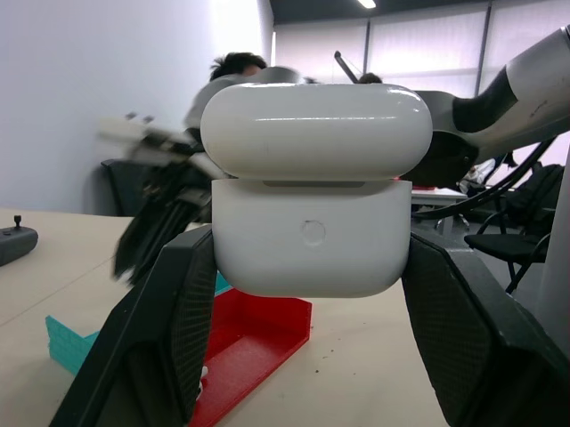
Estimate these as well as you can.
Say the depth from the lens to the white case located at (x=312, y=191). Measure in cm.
About 8.6 cm.
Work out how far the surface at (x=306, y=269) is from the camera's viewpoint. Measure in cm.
About 8.8 cm.
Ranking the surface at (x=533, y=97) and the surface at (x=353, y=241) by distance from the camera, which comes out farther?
The surface at (x=533, y=97).
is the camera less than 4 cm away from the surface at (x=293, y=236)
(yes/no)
No.
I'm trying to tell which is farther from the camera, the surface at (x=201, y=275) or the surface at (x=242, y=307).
The surface at (x=242, y=307).
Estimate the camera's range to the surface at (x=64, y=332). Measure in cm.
About 26.3 cm.
